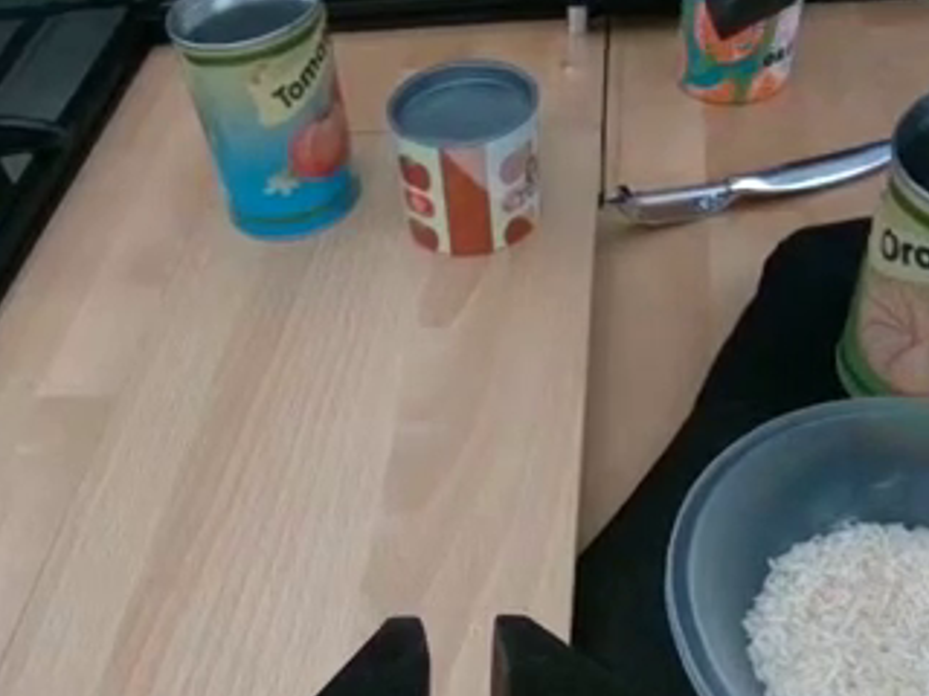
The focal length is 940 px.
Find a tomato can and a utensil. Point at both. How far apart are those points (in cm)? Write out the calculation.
Tomato can: at (245, 24), depth ~ 40.9 cm
Utensil: at (657, 204), depth ~ 47.3 cm
Gap in the image plane ~ 20.9 cm
Depth gap = 47.3 - 40.9 = 6.4 cm
Straight-line distance = sqrt(gap in the image plane**2 + depth gap**2) = sqrt(20.9**2 + 6.4**2) = 21.9 cm
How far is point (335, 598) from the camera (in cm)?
32.9
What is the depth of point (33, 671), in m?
0.333
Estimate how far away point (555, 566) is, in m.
0.321
